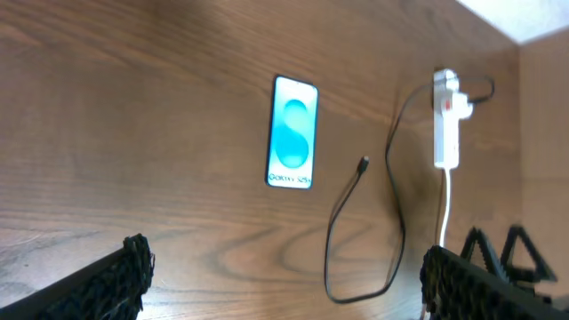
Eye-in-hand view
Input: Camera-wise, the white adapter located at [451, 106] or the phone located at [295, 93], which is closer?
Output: The phone.
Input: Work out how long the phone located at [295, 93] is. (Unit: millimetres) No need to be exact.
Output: 158 millimeters.
